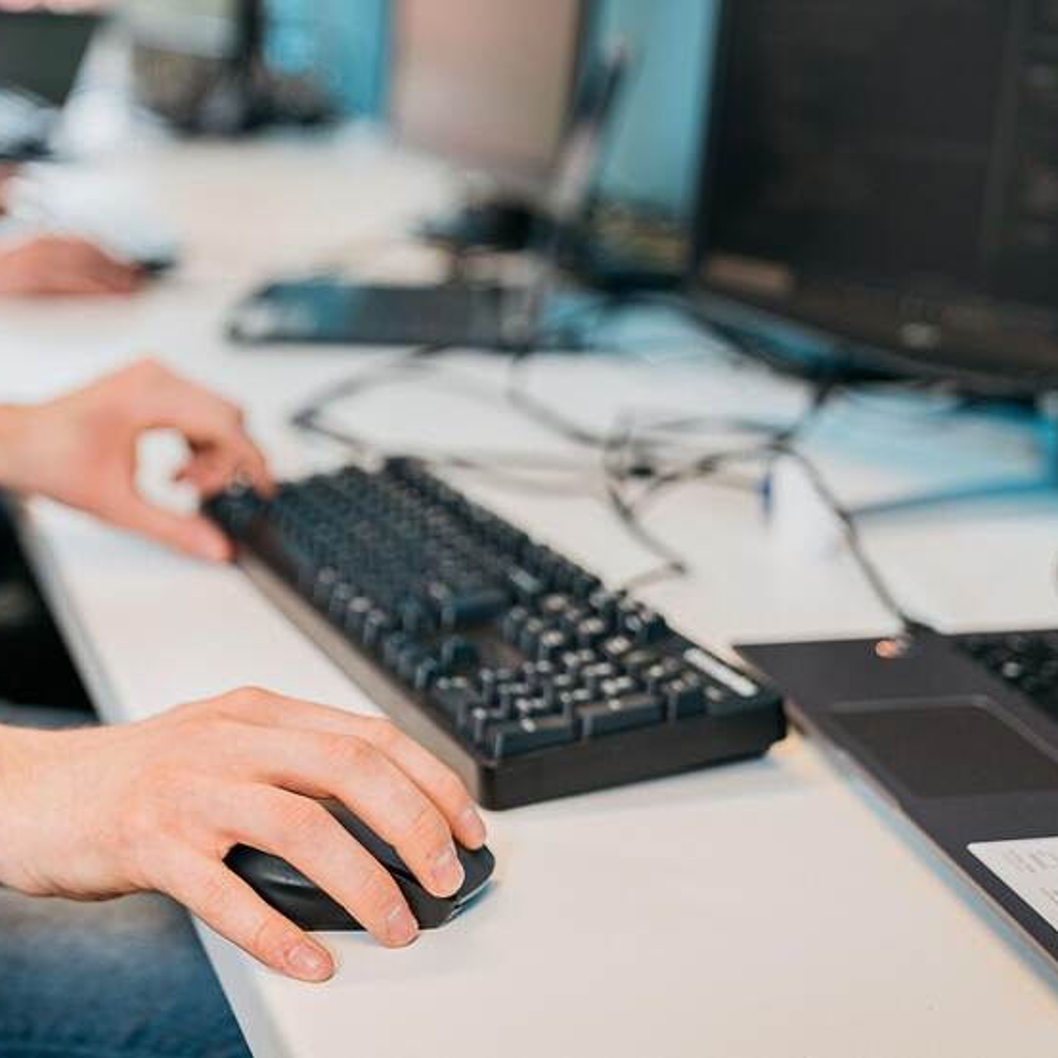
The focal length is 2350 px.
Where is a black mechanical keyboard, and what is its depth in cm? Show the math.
Pixel: (492, 638)
Endpoints: (211, 500), (762, 752)
Apparent size = √((762 − 211)² + (752 − 500)²) = 606 px
Actual size ≈ 27.7 cm
Depth = focal length × actual size / apparent size = 2350 × 27.7 / 606 = 107.4 cm
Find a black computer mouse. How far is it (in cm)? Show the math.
Pixel: (335, 915)
Endpoints: (226, 865), (488, 882)
Apparent size = √((488 − 226)² + (882 − 865)²) = 263 px
Actual size ≈ 10.3 cm
Depth = focal length × actual size / apparent size = 2350 × 10.3 / 263 = 92.0 cm
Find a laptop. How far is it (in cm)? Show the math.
Pixel: (452, 301)
Endpoints: (238, 339), (628, 64)
Apparent size = √((628 − 238)² + (339 − 64)²) = 477 px
Actual size ≈ 35.7 cm
Depth = focal length × actual size / apparent size = 2350 × 35.7 / 477 = 175.9 cm
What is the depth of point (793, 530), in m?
1.267
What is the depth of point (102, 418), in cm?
128.6
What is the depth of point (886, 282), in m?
1.423
